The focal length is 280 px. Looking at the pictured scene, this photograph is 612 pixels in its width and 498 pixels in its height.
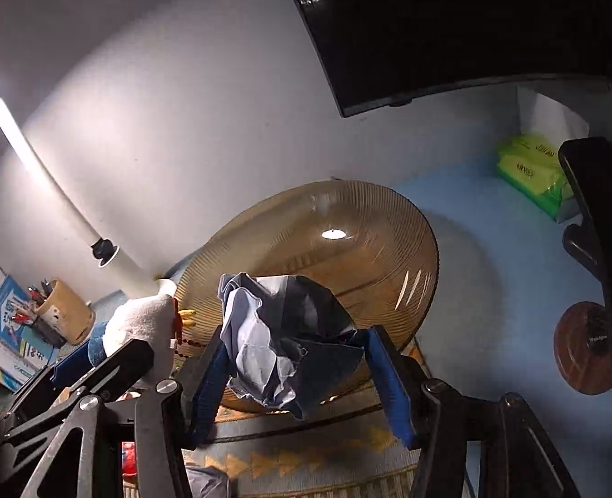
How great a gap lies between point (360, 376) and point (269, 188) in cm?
30.3

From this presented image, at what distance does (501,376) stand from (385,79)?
0.915 feet

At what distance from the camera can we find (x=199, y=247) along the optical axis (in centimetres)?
43.7

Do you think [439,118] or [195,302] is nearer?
[195,302]

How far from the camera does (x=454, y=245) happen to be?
29.2cm

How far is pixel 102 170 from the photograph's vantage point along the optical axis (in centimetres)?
32.5

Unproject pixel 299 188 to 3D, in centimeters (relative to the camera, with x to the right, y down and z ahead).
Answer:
(-0.8, -7.6, 34.5)

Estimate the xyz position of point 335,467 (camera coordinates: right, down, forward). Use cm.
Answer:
(2.5, 17.2, 17.2)

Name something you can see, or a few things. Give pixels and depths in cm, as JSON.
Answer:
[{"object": "crumpled grey-white paper ball", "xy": [281, 342], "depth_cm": 9.8}]

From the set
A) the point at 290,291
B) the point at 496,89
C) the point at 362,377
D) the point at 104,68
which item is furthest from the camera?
the point at 496,89

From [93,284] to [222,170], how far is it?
1.228 ft

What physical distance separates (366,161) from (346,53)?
0.643 feet

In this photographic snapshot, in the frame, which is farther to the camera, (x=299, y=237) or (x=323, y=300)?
(x=299, y=237)

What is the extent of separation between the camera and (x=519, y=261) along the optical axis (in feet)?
0.785

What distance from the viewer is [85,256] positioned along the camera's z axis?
408 mm

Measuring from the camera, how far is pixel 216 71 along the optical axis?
0.280 meters

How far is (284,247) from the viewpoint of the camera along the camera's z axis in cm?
36.0

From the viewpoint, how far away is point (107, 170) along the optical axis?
0.327 metres
